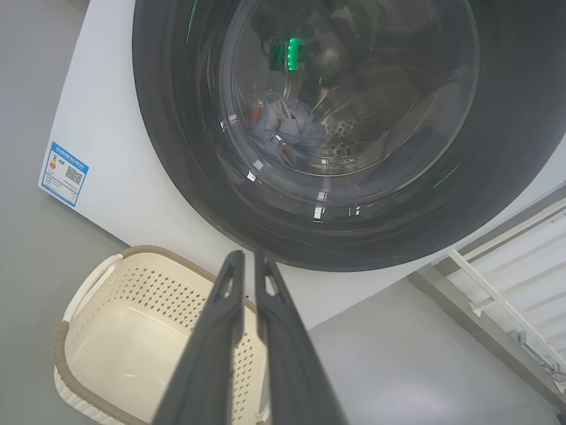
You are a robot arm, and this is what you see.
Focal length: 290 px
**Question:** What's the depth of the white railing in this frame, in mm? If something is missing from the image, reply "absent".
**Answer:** 1406 mm

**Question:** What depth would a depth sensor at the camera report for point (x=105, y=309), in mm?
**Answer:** 442 mm

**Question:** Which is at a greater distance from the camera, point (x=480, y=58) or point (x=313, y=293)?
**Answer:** Point (x=313, y=293)

